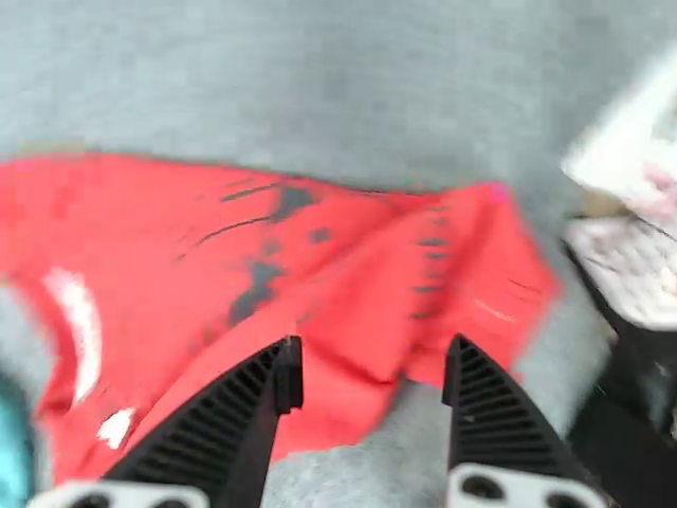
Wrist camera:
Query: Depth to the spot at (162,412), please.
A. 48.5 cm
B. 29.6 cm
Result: B
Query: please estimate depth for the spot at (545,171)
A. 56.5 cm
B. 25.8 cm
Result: B
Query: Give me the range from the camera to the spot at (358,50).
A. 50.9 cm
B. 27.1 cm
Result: B
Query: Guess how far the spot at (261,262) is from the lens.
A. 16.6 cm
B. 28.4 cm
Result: B
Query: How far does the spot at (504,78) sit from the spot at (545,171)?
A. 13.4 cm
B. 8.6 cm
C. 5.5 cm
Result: C
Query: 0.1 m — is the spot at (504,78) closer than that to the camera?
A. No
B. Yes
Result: A
